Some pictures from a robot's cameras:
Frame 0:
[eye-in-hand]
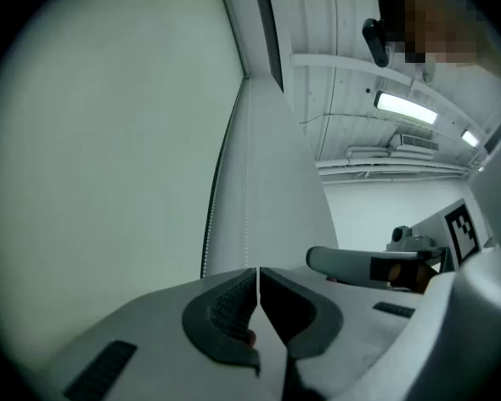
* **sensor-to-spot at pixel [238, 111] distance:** 46.9 cm.
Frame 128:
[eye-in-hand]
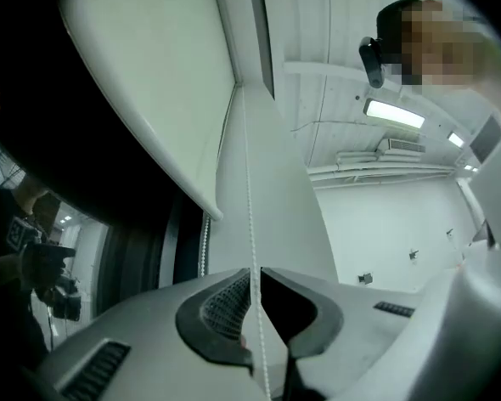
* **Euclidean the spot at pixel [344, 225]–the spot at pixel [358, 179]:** 94.2 cm.
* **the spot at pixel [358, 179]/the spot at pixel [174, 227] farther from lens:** The spot at pixel [358, 179].
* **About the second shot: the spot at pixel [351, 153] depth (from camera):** 174.7 cm.
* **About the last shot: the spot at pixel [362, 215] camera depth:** 173.8 cm.
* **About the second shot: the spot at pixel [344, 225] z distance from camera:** 176.0 cm.
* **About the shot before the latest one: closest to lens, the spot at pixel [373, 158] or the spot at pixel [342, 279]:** The spot at pixel [342, 279].
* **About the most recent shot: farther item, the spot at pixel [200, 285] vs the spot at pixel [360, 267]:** The spot at pixel [360, 267].
